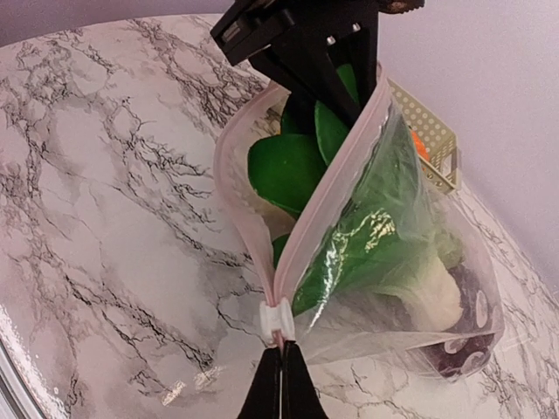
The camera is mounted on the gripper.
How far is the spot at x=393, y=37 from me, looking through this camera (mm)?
It's 548 mm away.
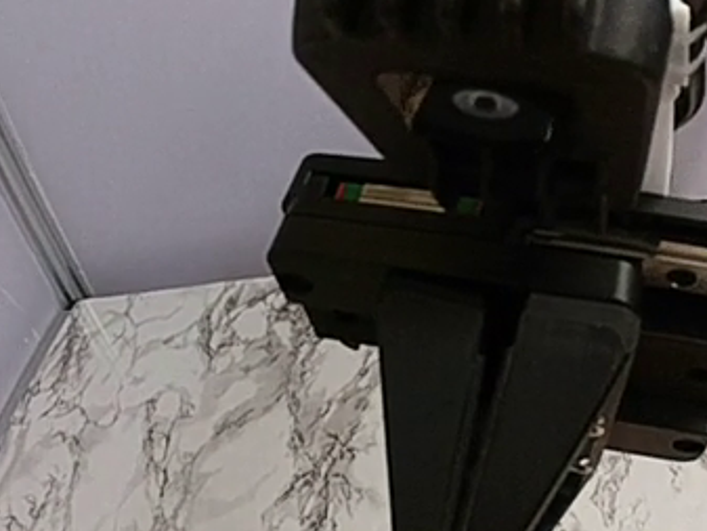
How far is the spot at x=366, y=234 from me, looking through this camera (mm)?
It's 132 mm away.
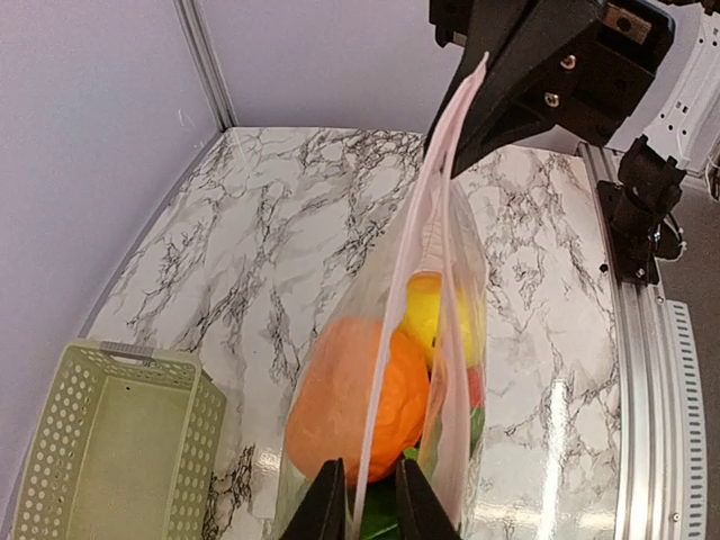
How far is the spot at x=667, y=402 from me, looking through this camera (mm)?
It's 327 mm away.
